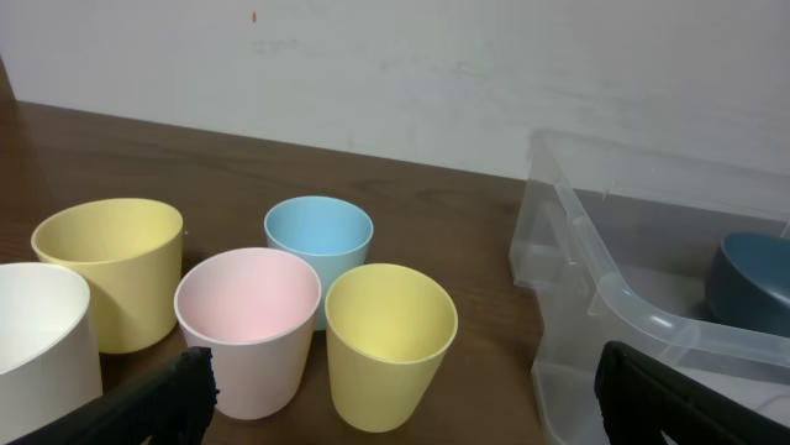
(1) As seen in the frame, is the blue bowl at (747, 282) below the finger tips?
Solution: No.
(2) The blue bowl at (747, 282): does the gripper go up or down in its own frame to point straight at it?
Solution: Down.
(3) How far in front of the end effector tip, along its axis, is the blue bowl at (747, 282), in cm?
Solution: 20.6 cm.
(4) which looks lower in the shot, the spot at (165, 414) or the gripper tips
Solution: The spot at (165, 414).
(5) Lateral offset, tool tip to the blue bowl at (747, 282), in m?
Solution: 0.293 m right.
